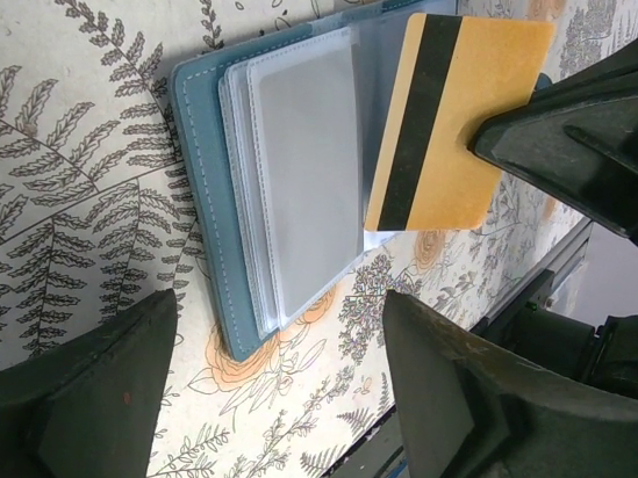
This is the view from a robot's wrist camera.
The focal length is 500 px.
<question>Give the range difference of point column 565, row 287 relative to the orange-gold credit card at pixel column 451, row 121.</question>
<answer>48.5 cm</answer>
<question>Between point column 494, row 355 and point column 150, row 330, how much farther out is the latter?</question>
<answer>2.3 cm</answer>
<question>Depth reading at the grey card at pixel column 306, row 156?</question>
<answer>16.5 cm</answer>
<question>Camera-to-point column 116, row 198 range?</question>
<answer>12.7 cm</answer>
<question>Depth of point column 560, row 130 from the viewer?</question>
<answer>19.0 cm</answer>
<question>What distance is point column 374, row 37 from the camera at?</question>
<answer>17.9 cm</answer>
